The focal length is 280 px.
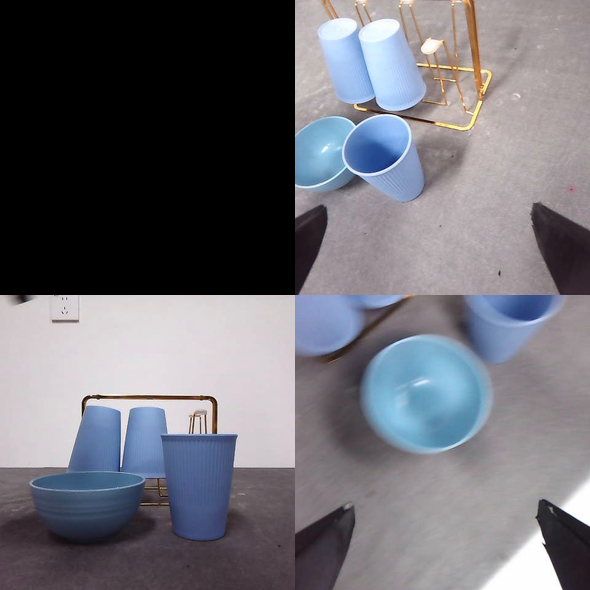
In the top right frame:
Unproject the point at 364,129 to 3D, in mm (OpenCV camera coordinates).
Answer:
(-94, -22, 330)

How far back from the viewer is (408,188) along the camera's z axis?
0.341 metres

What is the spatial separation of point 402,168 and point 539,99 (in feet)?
0.798

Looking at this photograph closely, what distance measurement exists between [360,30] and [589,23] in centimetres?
38.5

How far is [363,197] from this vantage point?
396 mm

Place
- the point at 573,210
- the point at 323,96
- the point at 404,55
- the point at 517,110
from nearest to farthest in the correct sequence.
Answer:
the point at 573,210, the point at 404,55, the point at 517,110, the point at 323,96

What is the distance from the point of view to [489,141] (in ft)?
1.322

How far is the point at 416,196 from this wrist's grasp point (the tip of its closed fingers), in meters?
0.256

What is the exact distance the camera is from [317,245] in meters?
0.111

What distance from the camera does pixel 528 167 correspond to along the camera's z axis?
14.55 inches

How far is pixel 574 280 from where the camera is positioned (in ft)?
0.310

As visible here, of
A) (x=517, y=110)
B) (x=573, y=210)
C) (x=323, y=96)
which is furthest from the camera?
(x=323, y=96)

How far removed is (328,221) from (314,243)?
0.307m

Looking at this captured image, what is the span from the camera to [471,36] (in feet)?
1.160

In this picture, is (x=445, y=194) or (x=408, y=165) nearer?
(x=408, y=165)

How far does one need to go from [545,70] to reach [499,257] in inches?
11.74

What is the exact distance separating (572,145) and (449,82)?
22.2cm

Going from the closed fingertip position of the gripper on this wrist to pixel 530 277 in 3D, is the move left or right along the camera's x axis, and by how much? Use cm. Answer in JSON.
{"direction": "right", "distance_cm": 9.8}

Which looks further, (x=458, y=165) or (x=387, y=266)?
(x=458, y=165)

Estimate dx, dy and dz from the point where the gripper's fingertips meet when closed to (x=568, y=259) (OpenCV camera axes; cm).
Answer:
(4.8, 0.9, -2.6)

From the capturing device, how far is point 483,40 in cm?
52.4

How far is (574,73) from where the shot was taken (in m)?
0.437

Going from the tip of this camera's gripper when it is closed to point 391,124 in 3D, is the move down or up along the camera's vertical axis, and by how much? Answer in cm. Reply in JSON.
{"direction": "up", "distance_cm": 5.7}

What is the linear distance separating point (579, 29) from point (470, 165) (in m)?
0.312

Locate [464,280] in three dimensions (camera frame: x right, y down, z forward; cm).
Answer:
(2.4, 14.8, 31.2)

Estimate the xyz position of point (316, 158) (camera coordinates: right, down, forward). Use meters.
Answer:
(-0.201, 0.017, 0.433)
